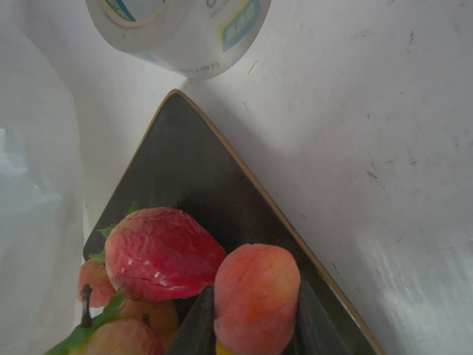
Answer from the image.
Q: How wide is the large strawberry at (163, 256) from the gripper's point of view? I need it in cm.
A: 6.4 centimeters or so.
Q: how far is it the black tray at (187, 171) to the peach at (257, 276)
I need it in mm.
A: approx 82 millimeters
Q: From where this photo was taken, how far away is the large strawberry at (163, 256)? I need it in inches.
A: Close to 4.4 inches.
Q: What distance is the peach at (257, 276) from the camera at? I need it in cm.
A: Looks like 7.8 centimeters.
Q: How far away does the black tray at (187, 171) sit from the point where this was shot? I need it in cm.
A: Approximately 14.0 centimeters.
